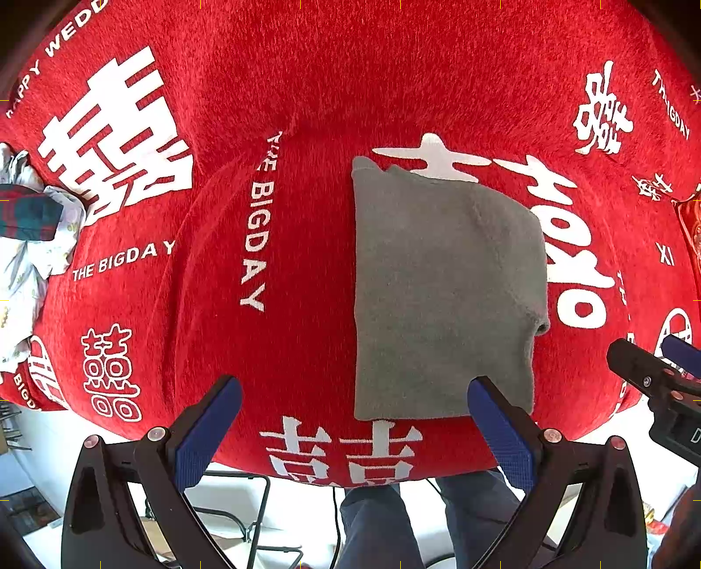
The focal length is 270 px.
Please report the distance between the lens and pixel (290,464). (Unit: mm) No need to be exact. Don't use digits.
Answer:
Three hundred ten millimetres
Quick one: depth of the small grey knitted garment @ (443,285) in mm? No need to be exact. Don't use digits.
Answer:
Two hundred seventy millimetres
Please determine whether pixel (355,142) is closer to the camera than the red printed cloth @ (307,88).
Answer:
No
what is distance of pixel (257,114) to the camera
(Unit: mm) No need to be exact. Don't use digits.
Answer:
Three hundred nine millimetres
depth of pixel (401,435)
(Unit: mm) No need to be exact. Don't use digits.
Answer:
Two hundred ninety-two millimetres
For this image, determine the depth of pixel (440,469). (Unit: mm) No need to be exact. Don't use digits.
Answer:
Two hundred ninety-seven millimetres
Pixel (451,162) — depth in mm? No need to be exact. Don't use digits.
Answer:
Three hundred fifty-five millimetres
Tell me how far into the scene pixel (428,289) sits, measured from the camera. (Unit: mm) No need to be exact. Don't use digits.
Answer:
Two hundred seventy-one millimetres
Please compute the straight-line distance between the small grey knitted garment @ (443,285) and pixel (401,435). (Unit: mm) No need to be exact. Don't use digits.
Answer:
One hundred eighty-five millimetres
